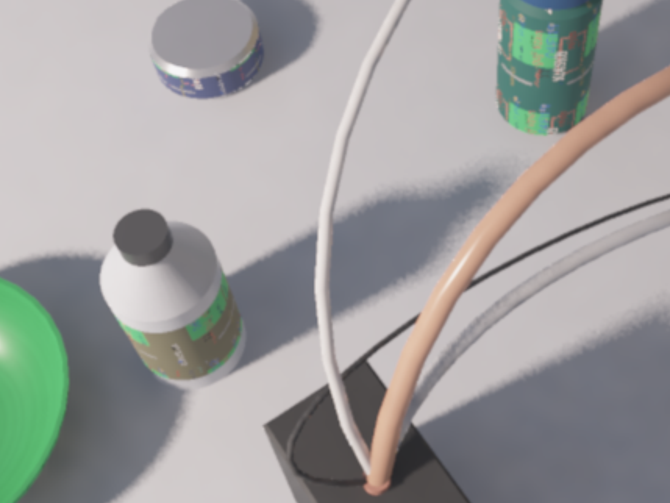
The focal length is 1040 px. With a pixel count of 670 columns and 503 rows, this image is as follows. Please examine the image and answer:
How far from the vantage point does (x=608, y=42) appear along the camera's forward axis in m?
0.803

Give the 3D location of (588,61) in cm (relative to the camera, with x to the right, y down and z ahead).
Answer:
(17.5, -13.1, 70.2)

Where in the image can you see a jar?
(548, 30)

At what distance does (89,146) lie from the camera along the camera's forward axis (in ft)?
2.631

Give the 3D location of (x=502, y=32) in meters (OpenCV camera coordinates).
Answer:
(0.114, -0.150, 0.697)

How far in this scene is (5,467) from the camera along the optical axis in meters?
0.674

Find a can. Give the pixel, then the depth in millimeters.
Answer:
(205,46), 795 millimeters

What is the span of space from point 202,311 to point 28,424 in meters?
0.147

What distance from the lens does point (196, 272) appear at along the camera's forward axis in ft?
2.003

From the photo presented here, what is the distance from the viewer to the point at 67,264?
2.463 ft

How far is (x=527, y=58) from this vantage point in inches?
27.17

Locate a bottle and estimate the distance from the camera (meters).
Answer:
[172, 300], 0.606 meters

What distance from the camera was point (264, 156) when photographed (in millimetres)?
781

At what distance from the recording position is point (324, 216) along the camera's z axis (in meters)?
0.436
